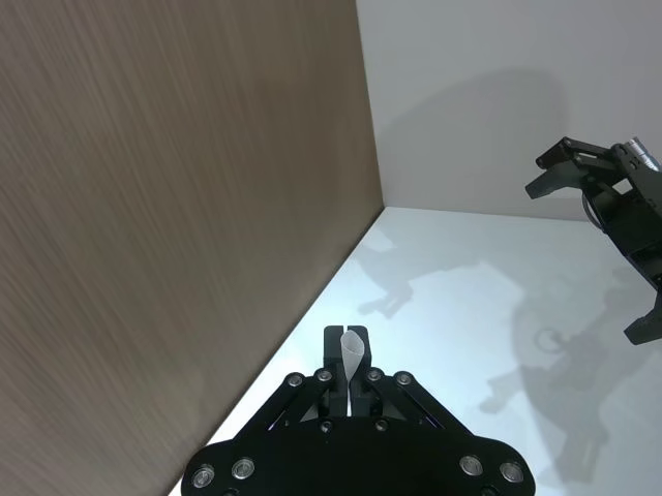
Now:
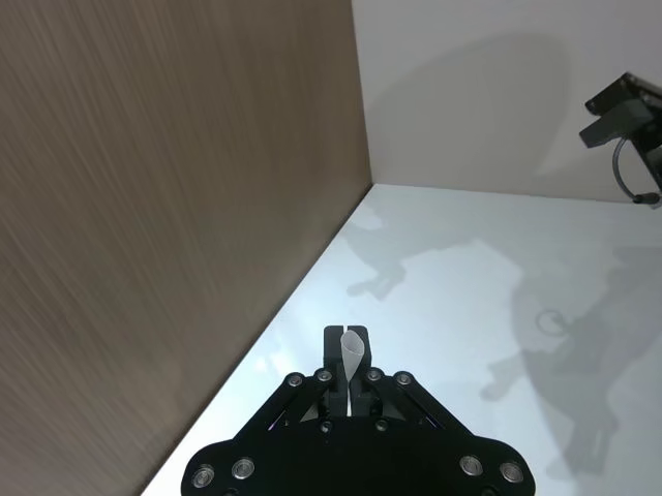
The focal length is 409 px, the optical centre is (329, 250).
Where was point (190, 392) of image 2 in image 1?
[213, 401]
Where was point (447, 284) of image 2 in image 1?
[452, 303]
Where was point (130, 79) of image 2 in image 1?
[167, 127]
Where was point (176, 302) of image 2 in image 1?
[202, 319]
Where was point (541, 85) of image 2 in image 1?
[540, 116]
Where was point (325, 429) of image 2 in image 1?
on the gripper
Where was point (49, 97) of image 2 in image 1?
[103, 147]
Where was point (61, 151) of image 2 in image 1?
[111, 191]
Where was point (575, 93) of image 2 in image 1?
[572, 123]
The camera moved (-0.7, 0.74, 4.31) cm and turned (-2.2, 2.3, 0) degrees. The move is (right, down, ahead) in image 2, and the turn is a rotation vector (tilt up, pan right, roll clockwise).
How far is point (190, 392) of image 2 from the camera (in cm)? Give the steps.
Same point in image 1: (213, 401)
Lens distortion: small
Without the rotation = (213, 401) rotated by (2.2, -2.3, 0) degrees = (197, 385)
Shift in x = 197 - 190 = 7 px, too small to triangulate
Depth by eye ≈ 42.8 cm
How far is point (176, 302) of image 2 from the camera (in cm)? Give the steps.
Same point in image 1: (202, 319)
Lens distortion: small
Without the rotation = (202, 319) rotated by (2.2, -2.3, 0) degrees = (185, 304)
Shift in x = 185 - 176 = 9 px, too small to triangulate
Depth by eye ≈ 39.3 cm
